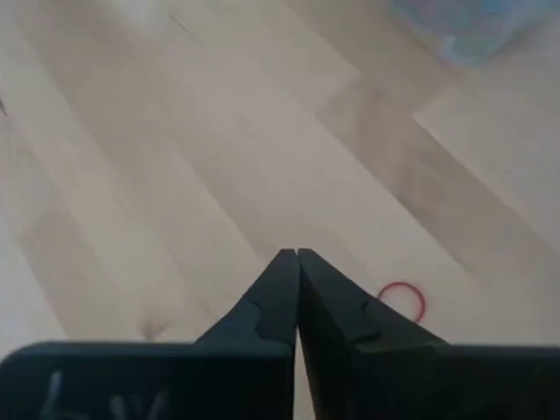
Which sits closer to the camera, point 128,222 or point 408,310, in this frame? Return JSON.
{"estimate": "point 408,310"}
Find the depth of point 61,148. Answer in cm. Return JSON.
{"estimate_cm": 29.5}
the depth at point 558,89 (cm)? Return JSON.
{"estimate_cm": 25.8}
Looking at this photo, what's the depth of point 497,93 (cm)? Return JSON.
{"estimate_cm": 26.3}
what is distance of point 184,321 to the camera
Answer in cm. Return JSON.
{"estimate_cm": 24.7}
What is the distance between the camera and point 216,167 (cm)? Return JSON.
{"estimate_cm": 27.4}
Give an estimate of the distance between point 61,148 and point 184,321. Answer in cm. Return JSON.
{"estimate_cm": 17.5}
